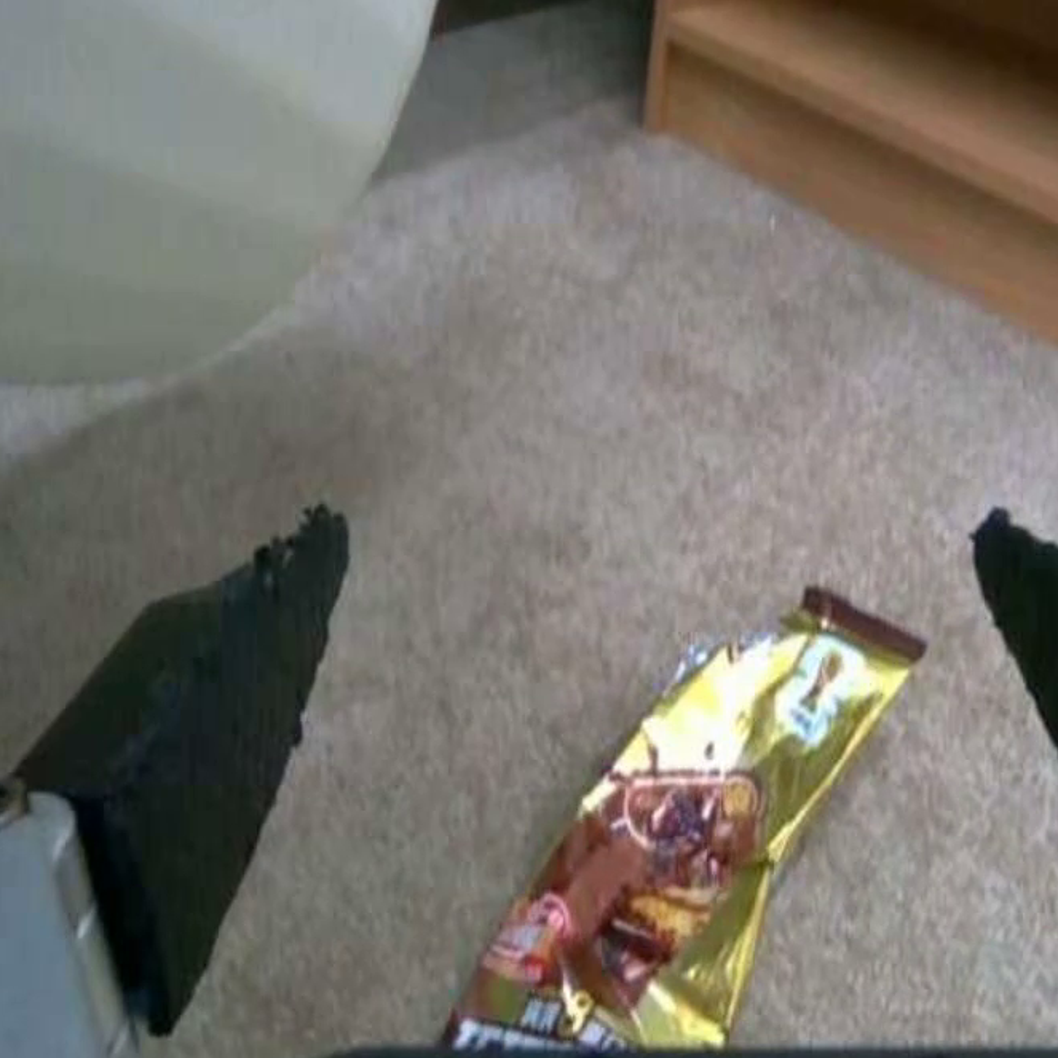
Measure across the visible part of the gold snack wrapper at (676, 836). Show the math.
True span ≈ 6.2 cm
Opposite edges: (588, 792), (772, 885)
Span in the image = √((772 - 588)² + (885 - 792)²) = 206 px
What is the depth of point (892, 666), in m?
0.266
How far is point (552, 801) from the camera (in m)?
0.272
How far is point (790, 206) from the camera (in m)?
0.583
